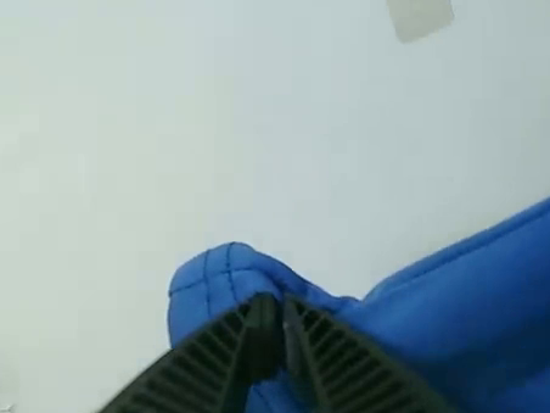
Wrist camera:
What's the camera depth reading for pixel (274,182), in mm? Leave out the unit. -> 538
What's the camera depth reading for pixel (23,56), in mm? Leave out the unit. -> 472
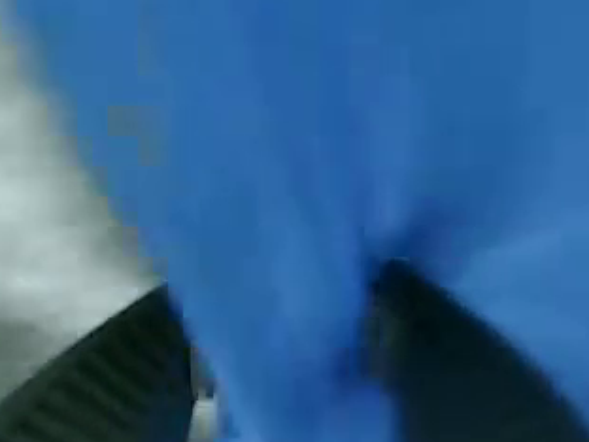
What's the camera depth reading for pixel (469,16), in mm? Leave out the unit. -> 100
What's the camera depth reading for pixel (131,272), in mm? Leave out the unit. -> 110
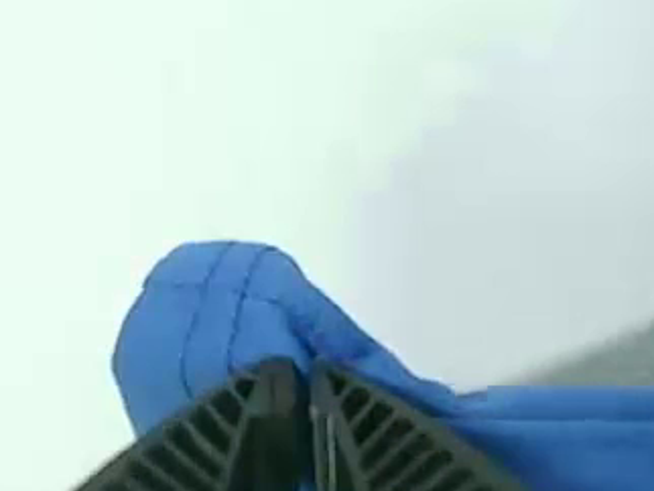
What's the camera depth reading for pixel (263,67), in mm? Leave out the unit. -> 407
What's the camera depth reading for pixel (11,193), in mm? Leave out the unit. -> 406
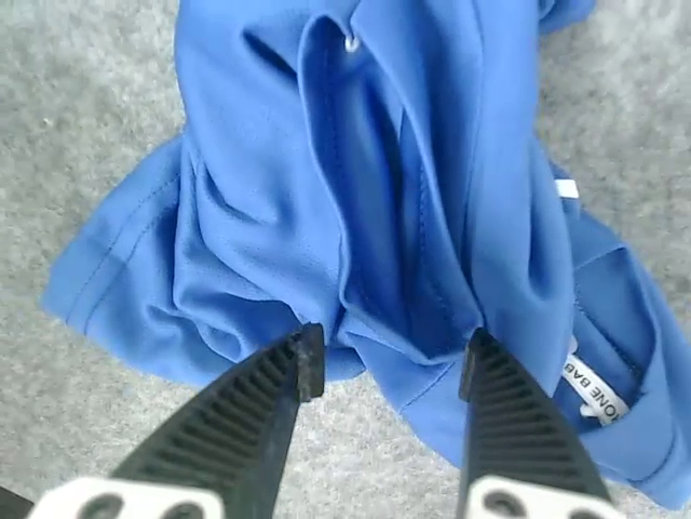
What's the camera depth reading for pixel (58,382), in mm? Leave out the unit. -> 217
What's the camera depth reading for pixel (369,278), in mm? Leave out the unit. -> 139
